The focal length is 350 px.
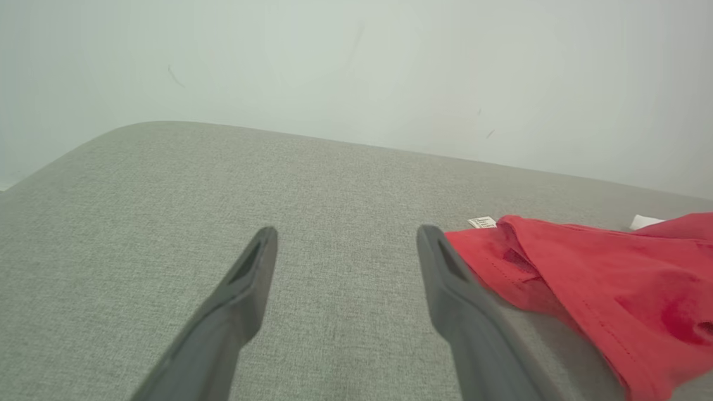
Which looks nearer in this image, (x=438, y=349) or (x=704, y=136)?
(x=438, y=349)

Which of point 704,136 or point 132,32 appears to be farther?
point 704,136

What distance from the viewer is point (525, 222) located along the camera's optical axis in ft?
0.87

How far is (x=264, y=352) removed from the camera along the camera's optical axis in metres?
0.18

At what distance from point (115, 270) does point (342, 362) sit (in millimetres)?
163

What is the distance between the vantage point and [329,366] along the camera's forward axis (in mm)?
184

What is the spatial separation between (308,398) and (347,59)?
0.54 m

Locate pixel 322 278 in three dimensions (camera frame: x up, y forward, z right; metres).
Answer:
(-0.055, 0.233, -0.024)

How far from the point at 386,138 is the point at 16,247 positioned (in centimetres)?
54.2

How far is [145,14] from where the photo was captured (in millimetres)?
555

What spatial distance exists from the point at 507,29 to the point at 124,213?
603mm

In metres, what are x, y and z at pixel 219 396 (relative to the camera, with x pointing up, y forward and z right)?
(-0.041, 0.066, -0.028)

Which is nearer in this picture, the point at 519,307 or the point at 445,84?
the point at 519,307

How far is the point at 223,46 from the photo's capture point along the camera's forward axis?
0.58m

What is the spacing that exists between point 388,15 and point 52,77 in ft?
2.00

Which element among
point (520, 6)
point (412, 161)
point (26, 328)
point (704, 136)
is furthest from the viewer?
point (704, 136)

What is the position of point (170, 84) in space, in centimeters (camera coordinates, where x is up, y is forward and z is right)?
(20.7, 60.4, -33.1)

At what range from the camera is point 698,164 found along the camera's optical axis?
0.67m

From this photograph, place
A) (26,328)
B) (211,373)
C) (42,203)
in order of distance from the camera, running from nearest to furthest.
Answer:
(211,373) < (26,328) < (42,203)

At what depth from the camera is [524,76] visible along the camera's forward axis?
604 millimetres

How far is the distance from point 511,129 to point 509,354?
0.65 meters

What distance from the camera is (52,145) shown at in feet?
2.13

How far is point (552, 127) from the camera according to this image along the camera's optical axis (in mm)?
642
